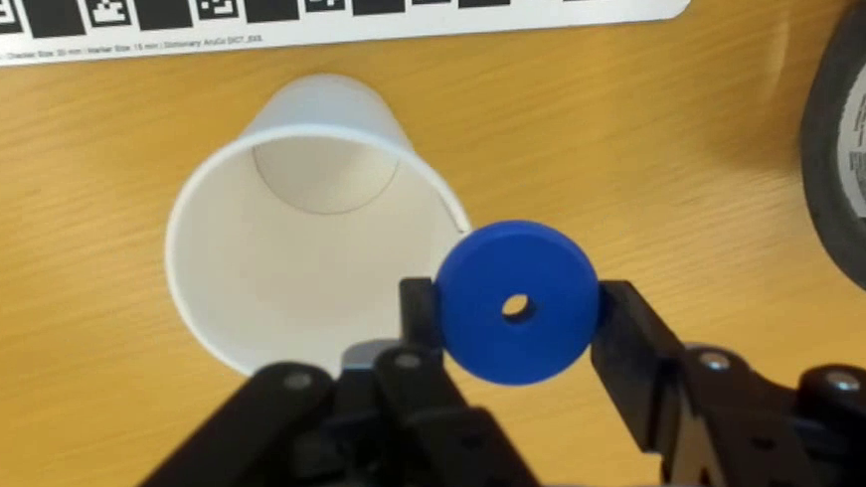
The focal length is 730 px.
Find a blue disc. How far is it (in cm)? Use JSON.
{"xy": [517, 340], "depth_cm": 16.5}
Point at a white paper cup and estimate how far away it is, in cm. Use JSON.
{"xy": [318, 216], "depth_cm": 31.9}
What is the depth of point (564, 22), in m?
0.282
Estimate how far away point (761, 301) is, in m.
0.355
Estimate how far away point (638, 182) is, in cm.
32.3
